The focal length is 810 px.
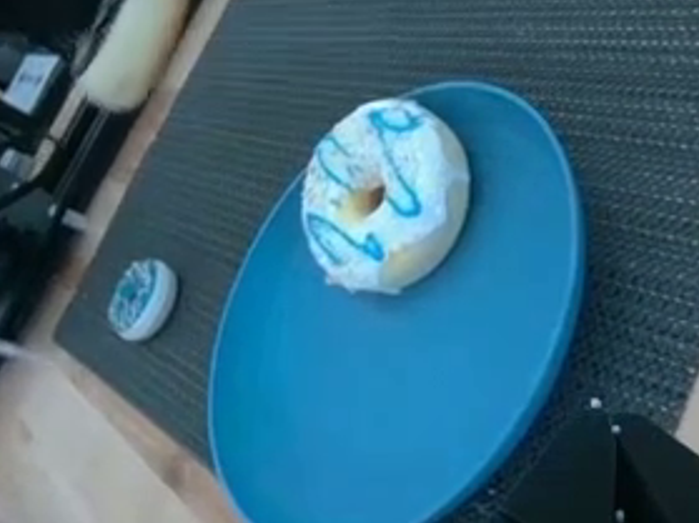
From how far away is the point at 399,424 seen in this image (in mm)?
327

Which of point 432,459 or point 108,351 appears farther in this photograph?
point 108,351

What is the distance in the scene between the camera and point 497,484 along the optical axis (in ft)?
0.931

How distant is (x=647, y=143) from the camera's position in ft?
0.972

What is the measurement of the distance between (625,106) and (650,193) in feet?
0.147

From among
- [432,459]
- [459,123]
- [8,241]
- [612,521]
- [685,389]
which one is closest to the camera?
[612,521]

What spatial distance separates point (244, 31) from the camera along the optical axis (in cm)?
61.3

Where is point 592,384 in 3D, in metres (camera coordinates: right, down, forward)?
(0.084, 0.043, 0.272)

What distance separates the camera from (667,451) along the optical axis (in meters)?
0.085

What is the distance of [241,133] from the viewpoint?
547 millimetres

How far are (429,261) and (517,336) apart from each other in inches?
2.21

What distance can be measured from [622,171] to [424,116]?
8.5 cm

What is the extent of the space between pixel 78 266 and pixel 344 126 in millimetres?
351

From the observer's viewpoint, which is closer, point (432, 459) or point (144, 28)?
point (432, 459)

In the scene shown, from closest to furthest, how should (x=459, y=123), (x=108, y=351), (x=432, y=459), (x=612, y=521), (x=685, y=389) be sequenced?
(x=612, y=521), (x=685, y=389), (x=432, y=459), (x=459, y=123), (x=108, y=351)

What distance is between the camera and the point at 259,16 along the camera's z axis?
60.6 centimetres

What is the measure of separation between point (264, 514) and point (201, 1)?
484mm

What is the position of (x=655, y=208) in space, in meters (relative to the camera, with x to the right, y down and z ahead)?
(0.110, -0.019, 0.281)

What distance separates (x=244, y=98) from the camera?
0.567 metres

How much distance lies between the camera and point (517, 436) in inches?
9.89

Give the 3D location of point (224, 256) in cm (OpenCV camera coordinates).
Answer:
(-6.9, -0.2, 49.9)

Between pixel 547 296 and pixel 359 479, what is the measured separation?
105 millimetres
